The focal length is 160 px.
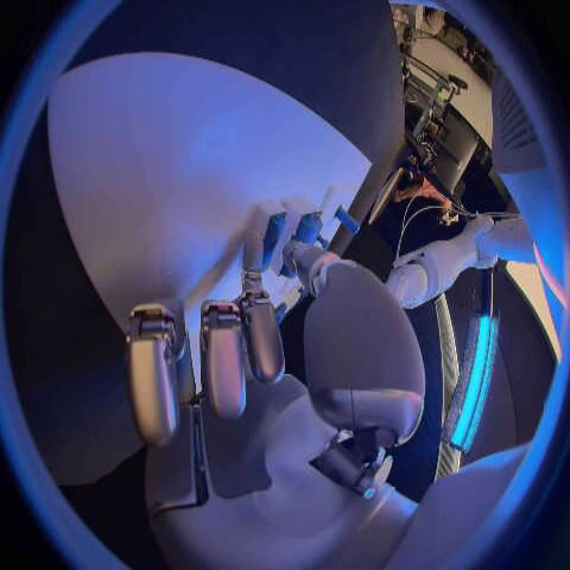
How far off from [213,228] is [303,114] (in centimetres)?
9.0

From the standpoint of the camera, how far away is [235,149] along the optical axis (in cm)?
7.3

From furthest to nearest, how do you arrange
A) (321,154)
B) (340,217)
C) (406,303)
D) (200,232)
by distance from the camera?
(406,303)
(340,217)
(321,154)
(200,232)

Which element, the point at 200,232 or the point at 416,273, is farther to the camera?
the point at 416,273

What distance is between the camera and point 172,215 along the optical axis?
0.225ft

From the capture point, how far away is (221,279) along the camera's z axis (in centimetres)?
13.4

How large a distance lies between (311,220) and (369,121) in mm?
161

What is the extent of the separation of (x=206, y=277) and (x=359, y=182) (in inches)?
11.60

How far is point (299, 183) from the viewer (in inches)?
5.29

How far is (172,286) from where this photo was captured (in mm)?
94

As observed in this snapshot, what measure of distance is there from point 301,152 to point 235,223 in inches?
2.72

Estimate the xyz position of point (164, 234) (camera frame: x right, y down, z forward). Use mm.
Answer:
(-62, -21, 70)

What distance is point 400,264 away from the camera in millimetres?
347

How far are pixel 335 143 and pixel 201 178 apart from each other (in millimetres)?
136

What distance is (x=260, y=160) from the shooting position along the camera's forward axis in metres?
0.090

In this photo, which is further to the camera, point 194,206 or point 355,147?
point 355,147

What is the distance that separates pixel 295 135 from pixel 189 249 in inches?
3.77

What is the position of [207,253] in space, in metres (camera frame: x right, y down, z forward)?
(-0.051, -0.017, 0.104)

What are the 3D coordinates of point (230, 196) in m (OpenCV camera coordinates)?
(-0.031, -0.044, 0.091)

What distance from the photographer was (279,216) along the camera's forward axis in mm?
116

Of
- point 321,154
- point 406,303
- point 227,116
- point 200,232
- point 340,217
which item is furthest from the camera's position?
point 406,303

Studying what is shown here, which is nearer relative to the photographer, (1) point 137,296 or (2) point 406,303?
(1) point 137,296

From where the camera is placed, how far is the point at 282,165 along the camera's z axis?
10.5 cm
